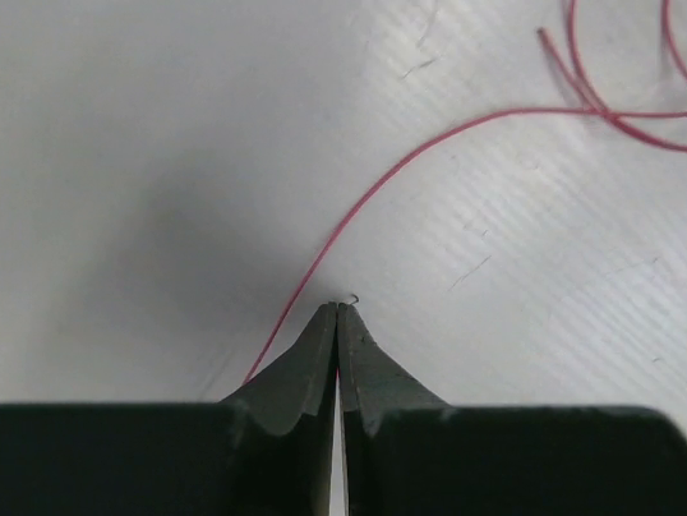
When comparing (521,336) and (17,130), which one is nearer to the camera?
(17,130)

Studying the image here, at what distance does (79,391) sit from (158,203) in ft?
0.22

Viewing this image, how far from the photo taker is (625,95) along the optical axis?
13.3 centimetres

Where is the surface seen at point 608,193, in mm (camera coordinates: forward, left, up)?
(142, -75, 18)

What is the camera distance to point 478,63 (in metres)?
0.13

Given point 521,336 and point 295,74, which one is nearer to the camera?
point 295,74

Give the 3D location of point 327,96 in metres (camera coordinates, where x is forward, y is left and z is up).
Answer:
(0.130, 0.005, 0.042)

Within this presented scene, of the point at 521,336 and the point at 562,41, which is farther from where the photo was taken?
the point at 521,336

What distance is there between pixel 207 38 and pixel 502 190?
88 mm

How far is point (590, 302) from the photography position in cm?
15.2

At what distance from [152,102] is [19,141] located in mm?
37

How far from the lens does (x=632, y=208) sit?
0.471 feet

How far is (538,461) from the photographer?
3.0cm

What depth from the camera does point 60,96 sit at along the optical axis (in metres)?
0.13

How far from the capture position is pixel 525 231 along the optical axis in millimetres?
144

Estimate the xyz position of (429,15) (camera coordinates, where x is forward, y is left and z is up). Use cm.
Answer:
(12.5, -2.1, 6.1)

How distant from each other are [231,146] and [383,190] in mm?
43

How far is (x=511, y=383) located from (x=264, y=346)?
0.08 meters

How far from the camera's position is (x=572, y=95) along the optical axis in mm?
133

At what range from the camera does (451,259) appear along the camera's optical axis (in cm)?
14.6

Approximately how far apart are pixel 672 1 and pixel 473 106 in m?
0.06
